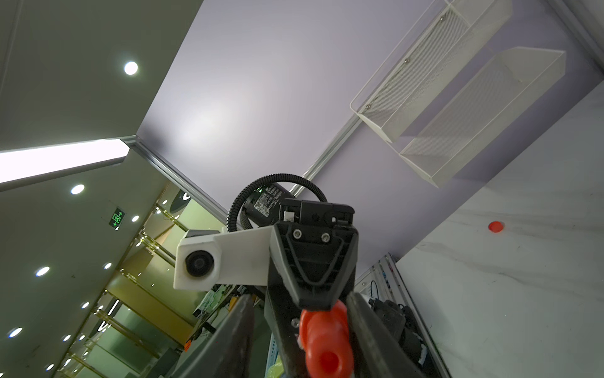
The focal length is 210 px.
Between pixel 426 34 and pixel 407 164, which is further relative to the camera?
pixel 407 164

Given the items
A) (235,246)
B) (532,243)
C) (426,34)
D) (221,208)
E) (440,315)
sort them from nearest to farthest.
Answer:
(235,246) → (532,243) → (440,315) → (426,34) → (221,208)

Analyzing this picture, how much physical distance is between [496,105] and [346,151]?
1.298 feet

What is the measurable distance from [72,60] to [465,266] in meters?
2.617

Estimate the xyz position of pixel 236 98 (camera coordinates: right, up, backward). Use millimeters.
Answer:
(-192, 249, -662)

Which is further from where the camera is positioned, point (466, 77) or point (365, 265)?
point (365, 265)

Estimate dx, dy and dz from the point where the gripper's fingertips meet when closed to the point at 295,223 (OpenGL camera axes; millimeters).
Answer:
(-3, 21, -75)

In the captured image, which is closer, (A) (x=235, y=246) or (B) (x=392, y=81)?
(A) (x=235, y=246)

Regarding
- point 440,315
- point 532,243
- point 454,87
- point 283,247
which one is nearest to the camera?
point 283,247

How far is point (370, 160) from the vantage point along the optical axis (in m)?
0.670

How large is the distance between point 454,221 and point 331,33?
0.607 meters

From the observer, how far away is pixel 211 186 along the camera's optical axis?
0.756 m

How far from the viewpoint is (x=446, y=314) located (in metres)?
0.473

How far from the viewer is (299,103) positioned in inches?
25.41

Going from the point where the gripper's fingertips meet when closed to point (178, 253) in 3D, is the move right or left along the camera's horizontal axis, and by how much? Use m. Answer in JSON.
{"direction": "left", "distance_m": 0.091}

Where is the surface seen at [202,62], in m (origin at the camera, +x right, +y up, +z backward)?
(-0.291, 0.345, -0.642)

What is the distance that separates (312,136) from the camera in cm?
66.9

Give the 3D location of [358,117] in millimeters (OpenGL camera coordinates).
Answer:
(176, 182, -623)

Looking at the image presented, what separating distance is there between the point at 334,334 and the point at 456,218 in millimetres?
688

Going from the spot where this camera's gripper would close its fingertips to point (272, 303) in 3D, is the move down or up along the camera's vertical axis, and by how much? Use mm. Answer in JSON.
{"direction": "down", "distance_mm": 26}

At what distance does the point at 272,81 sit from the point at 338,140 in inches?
10.22

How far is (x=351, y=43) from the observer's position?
58.6 centimetres

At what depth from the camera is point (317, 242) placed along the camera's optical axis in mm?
161

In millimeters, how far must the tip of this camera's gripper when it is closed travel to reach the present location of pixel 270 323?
61

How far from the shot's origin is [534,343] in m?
0.338

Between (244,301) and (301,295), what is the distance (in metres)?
0.031

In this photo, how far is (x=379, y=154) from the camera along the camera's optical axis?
662 mm
